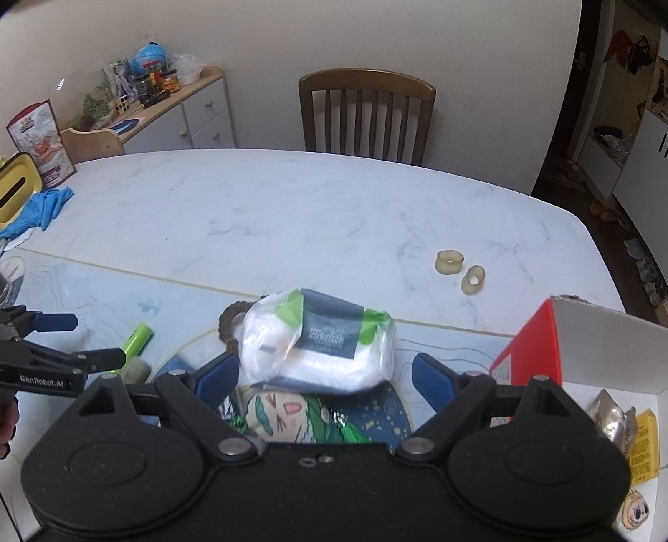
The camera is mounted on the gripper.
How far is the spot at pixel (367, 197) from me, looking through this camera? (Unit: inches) 16.6 in
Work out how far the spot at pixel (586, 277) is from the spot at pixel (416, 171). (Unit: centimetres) 31.5 cm
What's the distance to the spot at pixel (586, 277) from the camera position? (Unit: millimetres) 327 mm
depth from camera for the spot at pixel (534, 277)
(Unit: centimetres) 32.9 cm
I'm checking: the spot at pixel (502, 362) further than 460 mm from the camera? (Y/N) N
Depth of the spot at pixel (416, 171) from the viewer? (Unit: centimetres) 46.9 cm
